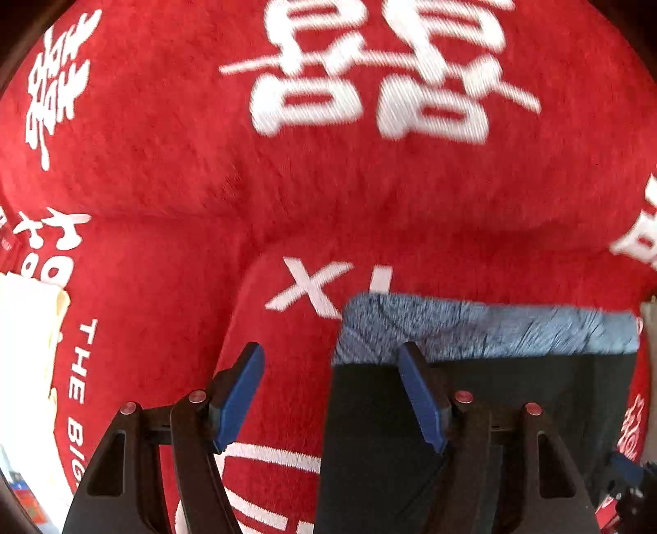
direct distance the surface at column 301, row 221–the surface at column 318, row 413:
5.7 inches
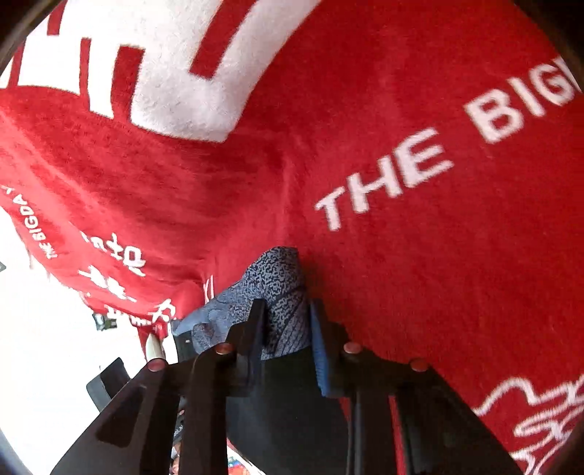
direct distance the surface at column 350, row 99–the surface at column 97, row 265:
21.0 inches
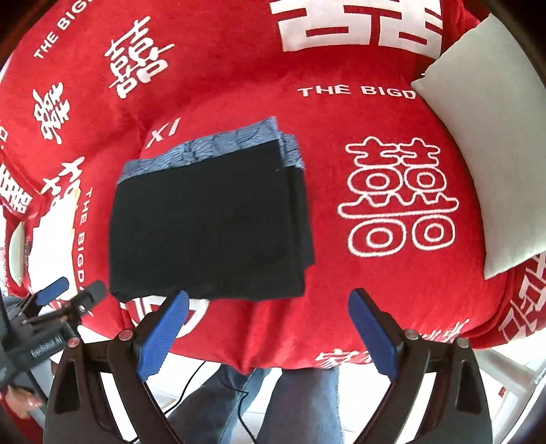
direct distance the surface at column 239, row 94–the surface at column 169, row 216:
10.7 inches
